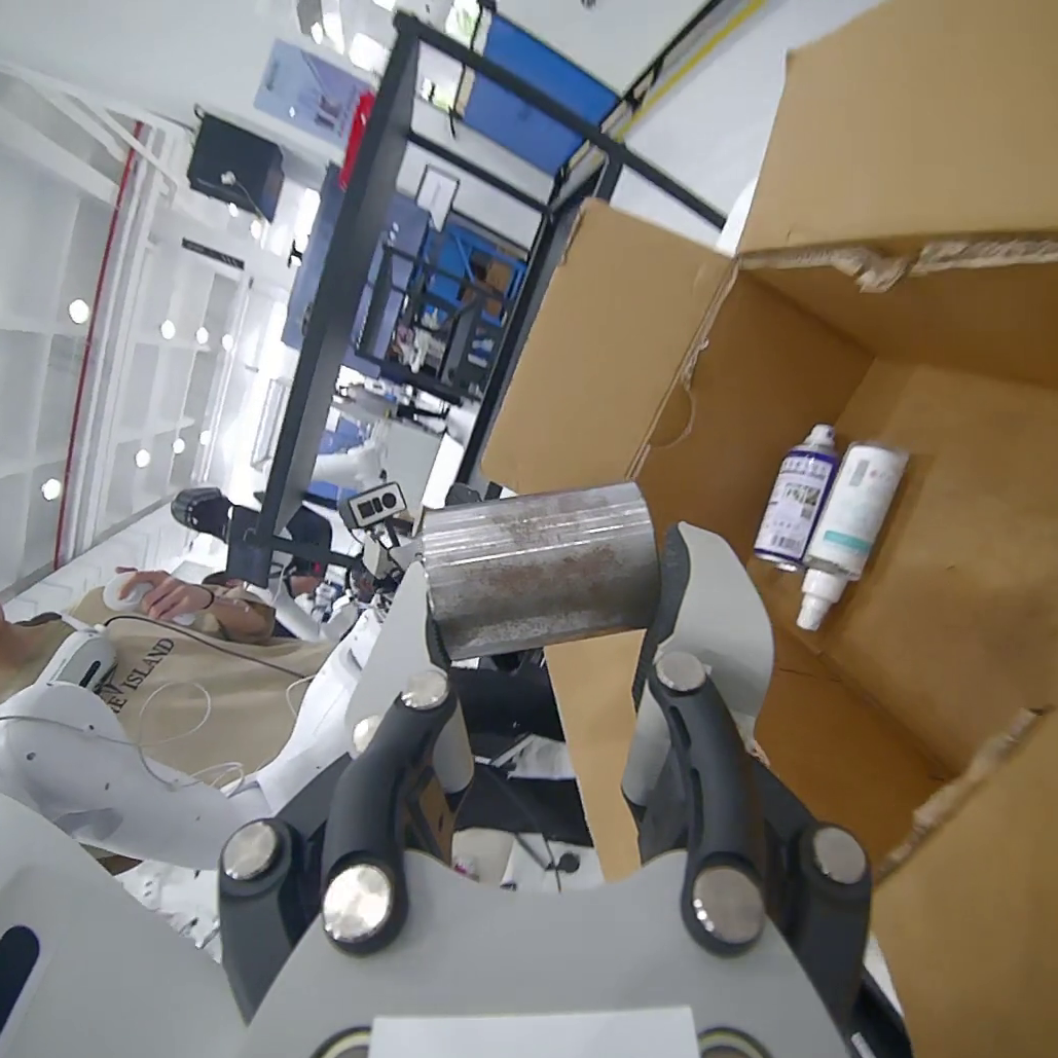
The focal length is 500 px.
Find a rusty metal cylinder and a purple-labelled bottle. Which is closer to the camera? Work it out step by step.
Rusty metal cylinder: pixel (530, 561), depth ~ 10.7 cm
Purple-labelled bottle: pixel (796, 497), depth ~ 38.4 cm
Depths: 10.7 < 38.4
Closer to the camera: rusty metal cylinder
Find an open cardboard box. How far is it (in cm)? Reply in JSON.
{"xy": [1002, 442], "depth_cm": 29.1}
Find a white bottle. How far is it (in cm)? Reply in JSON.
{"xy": [856, 507], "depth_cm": 34.5}
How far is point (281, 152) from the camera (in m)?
2.99
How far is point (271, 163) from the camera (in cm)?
299.3
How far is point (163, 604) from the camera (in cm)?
84.9
